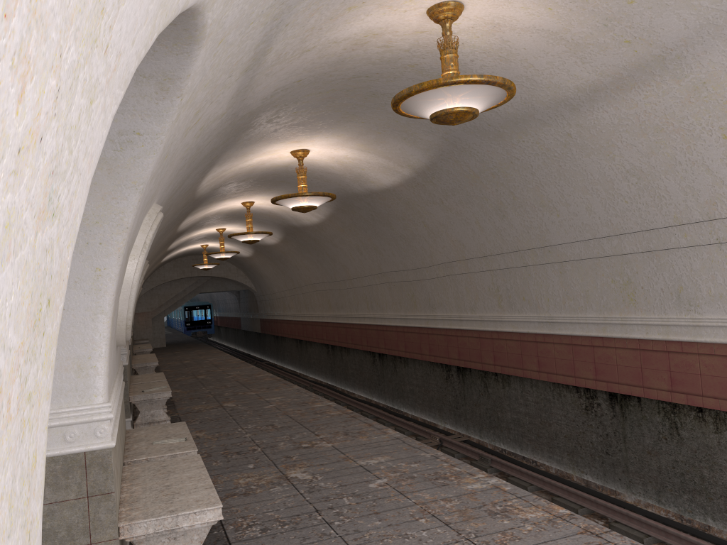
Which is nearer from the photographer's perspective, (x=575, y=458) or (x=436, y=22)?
(x=436, y=22)

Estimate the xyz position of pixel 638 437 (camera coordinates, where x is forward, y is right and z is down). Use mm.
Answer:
(7483, 3270, 1962)

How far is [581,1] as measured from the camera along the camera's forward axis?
4930 mm

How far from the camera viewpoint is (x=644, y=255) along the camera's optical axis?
694cm

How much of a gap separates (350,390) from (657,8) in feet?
46.7

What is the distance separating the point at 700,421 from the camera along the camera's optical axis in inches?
261

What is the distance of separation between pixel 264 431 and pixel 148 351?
13.6 meters

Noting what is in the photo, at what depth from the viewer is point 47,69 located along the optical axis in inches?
25.6

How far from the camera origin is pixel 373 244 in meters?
13.6

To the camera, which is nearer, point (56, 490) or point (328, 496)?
point (56, 490)

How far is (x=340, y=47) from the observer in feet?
18.0

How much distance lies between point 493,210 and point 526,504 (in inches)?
196

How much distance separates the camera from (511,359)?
975cm

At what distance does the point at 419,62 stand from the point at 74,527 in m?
4.99

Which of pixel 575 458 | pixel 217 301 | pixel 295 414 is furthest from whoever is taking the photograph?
pixel 217 301

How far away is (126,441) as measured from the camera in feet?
20.0

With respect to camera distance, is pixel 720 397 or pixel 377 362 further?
pixel 377 362

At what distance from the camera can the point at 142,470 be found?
16.2 ft

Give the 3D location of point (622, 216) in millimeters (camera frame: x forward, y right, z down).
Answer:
(7004, 2879, -628)

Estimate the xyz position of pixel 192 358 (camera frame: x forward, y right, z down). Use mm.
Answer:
(21719, -5915, 2951)

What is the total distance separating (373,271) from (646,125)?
904 centimetres

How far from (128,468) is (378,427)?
378 cm

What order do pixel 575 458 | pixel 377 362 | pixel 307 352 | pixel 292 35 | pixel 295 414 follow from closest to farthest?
pixel 292 35, pixel 575 458, pixel 295 414, pixel 377 362, pixel 307 352
